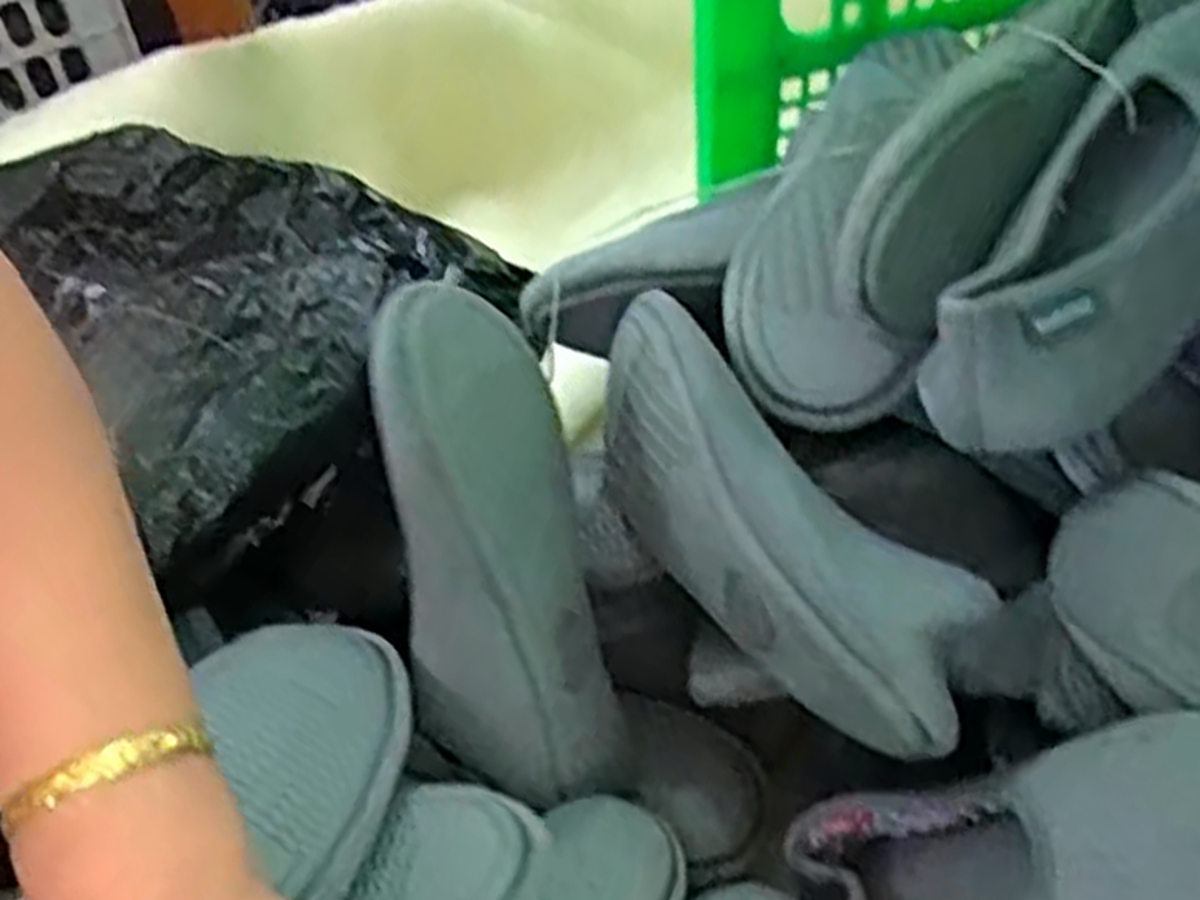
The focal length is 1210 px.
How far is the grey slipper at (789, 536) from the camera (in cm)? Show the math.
Opposite edges: (606, 395), (958, 716)
Physical size parallel to the image plane ≈ 19.2 cm
Apparent size = √((958 - 606)² + (716 - 395)²) = 476 px
Depth = focal length · physical size / apparent size = 1210 · 19.2 / 476 = 48.8 cm
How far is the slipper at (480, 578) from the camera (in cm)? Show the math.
Opposite edges: (430, 281), (542, 809)
Physical size parallel to the image plane ≈ 22.1 cm
Apparent size = √((542 - 430)² + (809 - 281)²) = 540 px
Depth = focal length · physical size / apparent size = 1210 · 22.1 / 540 = 49.5 cm
